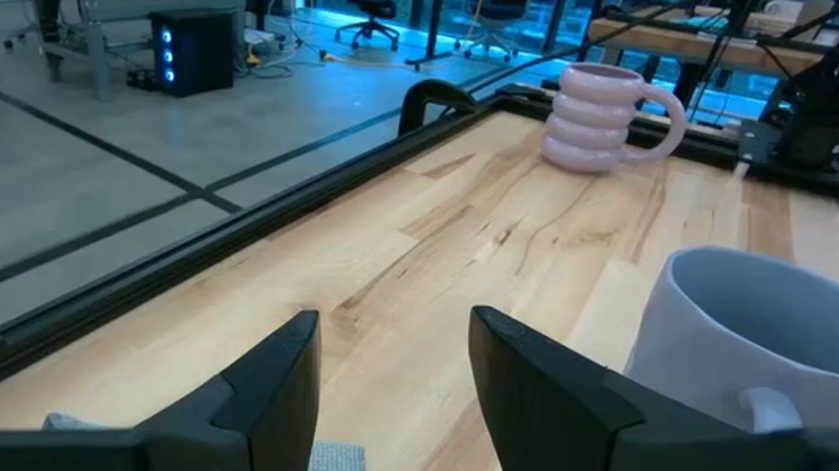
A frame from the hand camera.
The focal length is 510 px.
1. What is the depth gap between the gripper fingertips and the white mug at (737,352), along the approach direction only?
6.7 centimetres.
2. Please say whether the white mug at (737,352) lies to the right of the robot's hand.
Yes.
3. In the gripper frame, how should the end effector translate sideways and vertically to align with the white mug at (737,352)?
Right: 13.6 centimetres / down: 4.8 centimetres.
